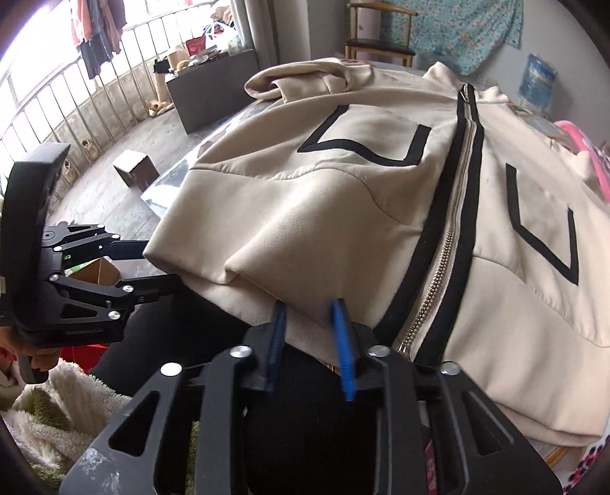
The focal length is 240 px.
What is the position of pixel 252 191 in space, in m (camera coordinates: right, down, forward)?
(-0.045, -0.045, 0.172)

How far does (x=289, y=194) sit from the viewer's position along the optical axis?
6.20 inches

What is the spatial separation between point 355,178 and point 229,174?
0.107 metres

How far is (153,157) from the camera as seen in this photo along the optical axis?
3.897 ft

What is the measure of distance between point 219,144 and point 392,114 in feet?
0.667

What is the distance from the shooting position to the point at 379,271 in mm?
137

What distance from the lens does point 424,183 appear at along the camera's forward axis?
0.556 feet

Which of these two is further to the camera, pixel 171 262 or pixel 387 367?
pixel 171 262

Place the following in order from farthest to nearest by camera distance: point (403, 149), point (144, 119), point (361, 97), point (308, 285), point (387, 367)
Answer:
1. point (144, 119)
2. point (361, 97)
3. point (403, 149)
4. point (308, 285)
5. point (387, 367)

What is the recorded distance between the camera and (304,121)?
23.5 centimetres

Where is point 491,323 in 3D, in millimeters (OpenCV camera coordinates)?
(113, 46, 110)

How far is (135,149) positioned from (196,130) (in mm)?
698

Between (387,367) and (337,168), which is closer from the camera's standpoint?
(387,367)

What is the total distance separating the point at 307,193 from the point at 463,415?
13.6 centimetres

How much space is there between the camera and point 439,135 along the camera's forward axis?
214 millimetres

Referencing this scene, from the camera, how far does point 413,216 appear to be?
15.4 cm

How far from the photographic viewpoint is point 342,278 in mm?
131
